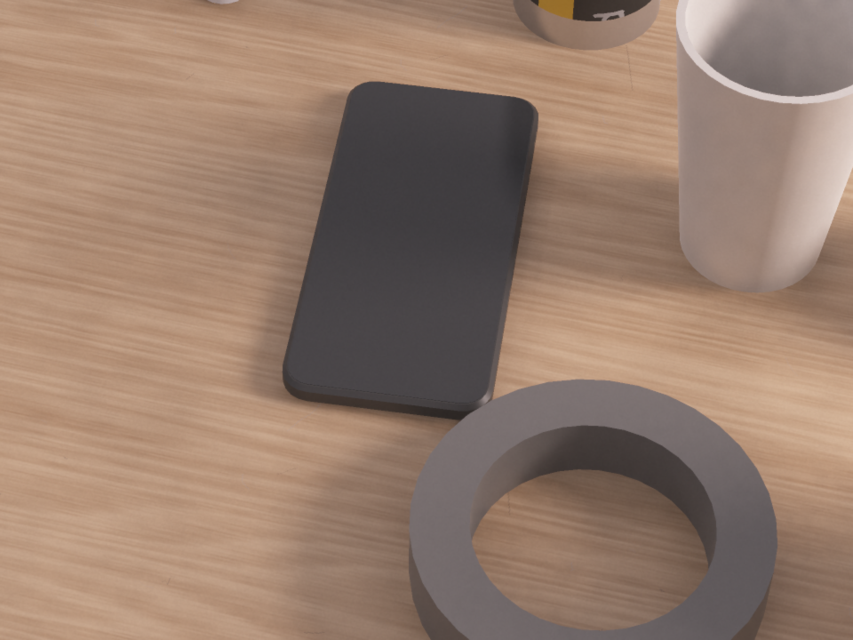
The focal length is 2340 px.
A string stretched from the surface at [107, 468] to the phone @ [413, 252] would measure 13.2 cm.
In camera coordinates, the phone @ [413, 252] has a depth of 81.0 cm.
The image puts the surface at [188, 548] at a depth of 74.1 cm.
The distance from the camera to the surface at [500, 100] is 85.6 cm.
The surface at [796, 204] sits 76.8 cm from the camera.
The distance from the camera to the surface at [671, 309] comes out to 80.5 cm.
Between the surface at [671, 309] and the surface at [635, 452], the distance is 7.5 cm.
